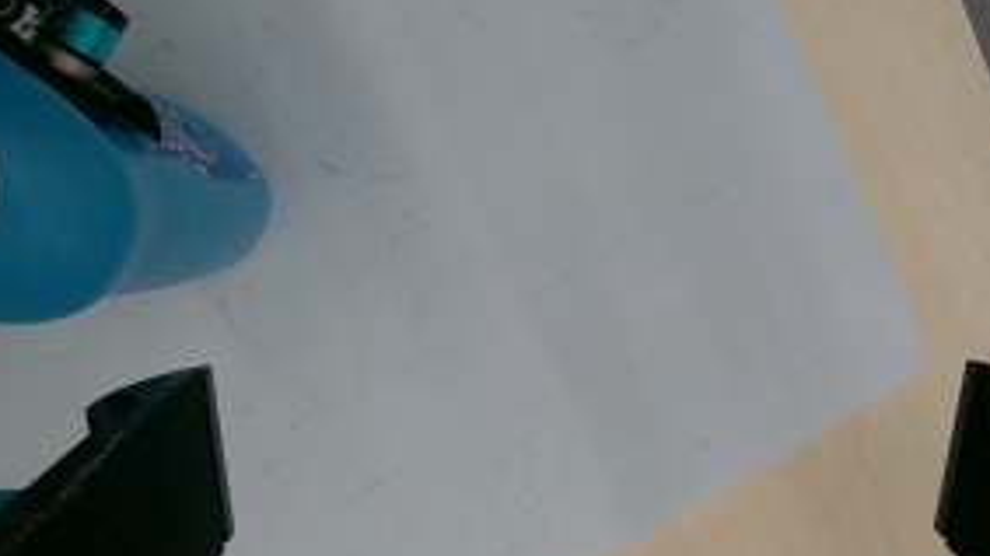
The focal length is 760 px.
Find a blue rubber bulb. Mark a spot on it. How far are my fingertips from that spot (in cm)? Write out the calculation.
Where the fingertips would meet: pixel (558, 403), depth ≈ 11.2 cm
Blue rubber bulb: pixel (120, 215), depth ≈ 15.9 cm
Ahead = object depth − fingertip depth = 15.9 − 11.2 = 4.7 cm
Right of the fingertips ≈ -8.8 cm
Down from the fingertips ≈ -3.6 cm
Straight-line distance = √(ahead² + right² + down²) = √(4.7² + (-8.8)² + (-3.6)²) = 10.6 cm
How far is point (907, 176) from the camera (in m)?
0.360
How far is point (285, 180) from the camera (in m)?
0.306
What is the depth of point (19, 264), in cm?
15.2
